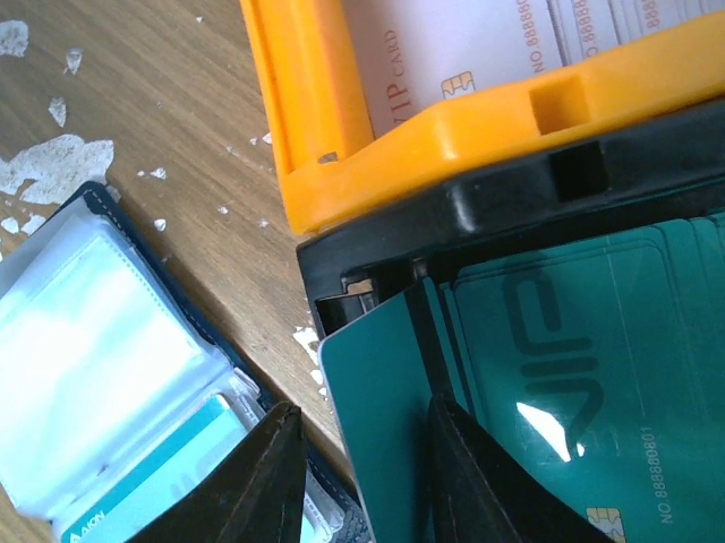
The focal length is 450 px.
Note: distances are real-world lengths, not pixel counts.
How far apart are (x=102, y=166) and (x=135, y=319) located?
0.195 feet

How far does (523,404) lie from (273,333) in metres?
0.082

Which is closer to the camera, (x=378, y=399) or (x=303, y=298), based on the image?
(x=378, y=399)

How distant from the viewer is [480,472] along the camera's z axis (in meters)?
0.065

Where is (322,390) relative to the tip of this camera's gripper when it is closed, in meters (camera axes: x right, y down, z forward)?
(-0.015, 0.007, 0.054)

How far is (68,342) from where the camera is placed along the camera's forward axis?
149 millimetres

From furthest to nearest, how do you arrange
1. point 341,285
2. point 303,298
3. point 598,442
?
point 303,298 → point 598,442 → point 341,285

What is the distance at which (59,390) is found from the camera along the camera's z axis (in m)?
0.151

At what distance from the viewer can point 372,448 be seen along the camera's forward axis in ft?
0.251

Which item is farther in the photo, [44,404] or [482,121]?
[44,404]

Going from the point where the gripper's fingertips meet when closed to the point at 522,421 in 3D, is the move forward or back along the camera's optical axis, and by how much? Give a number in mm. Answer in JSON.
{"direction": "forward", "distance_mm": 29}

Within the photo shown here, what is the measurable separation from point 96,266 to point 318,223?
91 millimetres

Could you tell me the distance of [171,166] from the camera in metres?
0.155

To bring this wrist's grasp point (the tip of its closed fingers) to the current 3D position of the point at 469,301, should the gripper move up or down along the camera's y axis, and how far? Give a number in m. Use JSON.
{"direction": "up", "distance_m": 0.025}

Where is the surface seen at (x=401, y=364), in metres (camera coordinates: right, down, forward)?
(0.008, 0.019, 0.093)

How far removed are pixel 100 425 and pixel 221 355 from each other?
0.163 ft

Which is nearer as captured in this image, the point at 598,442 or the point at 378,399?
the point at 378,399

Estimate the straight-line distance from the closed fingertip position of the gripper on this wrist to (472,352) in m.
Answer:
0.043

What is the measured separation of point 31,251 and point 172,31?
0.091m

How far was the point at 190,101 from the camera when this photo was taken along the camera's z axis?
0.153 metres

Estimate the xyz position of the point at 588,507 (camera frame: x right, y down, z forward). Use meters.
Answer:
(0.063, 0.066, 0.123)

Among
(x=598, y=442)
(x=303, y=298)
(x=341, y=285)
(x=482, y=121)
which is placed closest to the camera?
(x=482, y=121)

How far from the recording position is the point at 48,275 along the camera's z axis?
0.487 ft

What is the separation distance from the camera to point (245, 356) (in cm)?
15.4

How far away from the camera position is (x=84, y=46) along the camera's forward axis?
159 millimetres

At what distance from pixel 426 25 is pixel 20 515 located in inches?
9.10

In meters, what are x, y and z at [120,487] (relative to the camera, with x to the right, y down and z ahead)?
(-0.085, 0.074, 0.152)
